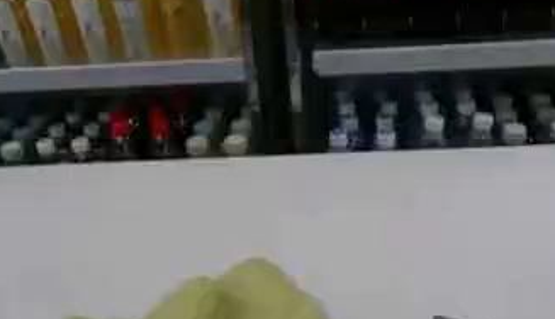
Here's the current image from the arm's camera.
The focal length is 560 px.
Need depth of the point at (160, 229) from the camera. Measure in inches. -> 14.5
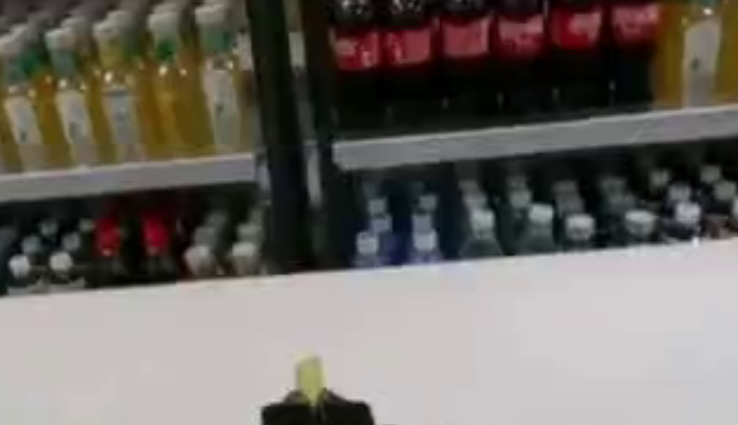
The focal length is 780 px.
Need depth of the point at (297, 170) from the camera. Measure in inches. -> 39.7
